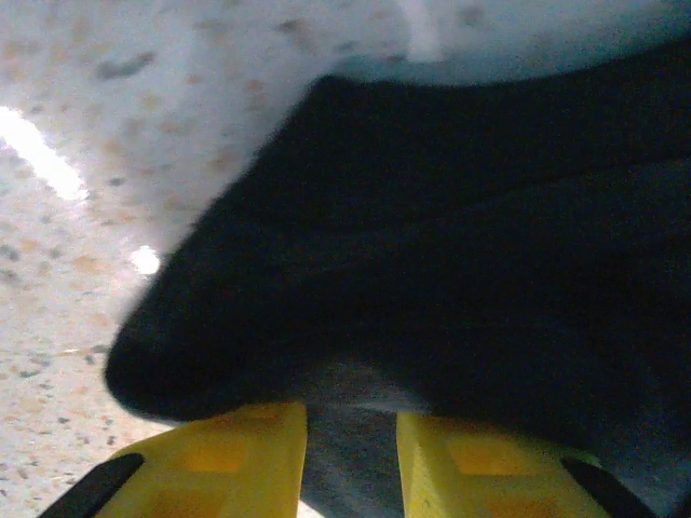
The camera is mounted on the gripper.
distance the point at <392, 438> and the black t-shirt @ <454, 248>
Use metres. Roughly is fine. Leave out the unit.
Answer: 0.05
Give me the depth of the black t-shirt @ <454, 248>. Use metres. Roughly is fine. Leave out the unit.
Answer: 0.07
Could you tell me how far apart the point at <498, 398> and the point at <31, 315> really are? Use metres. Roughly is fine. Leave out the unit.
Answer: 0.09
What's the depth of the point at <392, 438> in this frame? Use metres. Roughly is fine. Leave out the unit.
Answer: 0.10
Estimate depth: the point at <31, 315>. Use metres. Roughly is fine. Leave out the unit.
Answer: 0.08
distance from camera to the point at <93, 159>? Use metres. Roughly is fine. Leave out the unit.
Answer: 0.06
